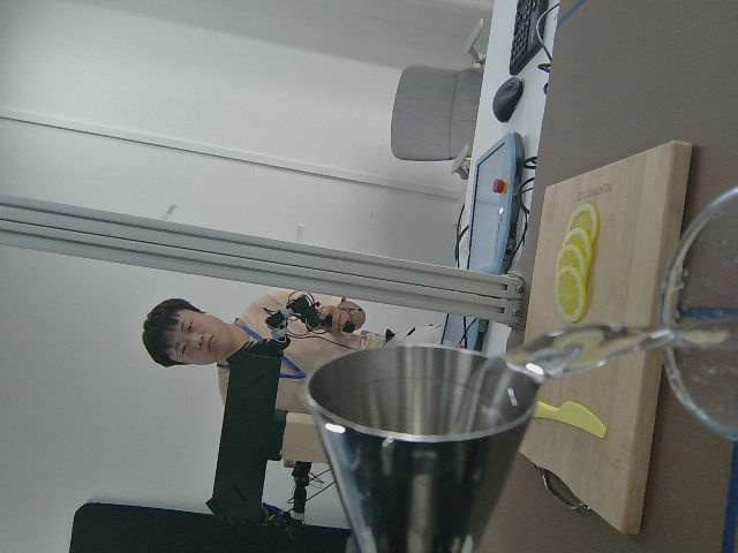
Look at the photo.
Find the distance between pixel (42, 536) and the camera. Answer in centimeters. 242 cm.
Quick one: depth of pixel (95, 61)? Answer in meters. 2.54 m.
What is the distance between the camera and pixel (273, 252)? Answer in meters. 0.69 m.
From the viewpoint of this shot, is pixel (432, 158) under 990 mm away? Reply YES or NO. NO.
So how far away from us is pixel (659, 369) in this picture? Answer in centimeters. 44 cm.
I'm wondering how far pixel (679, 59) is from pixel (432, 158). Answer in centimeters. 181 cm.
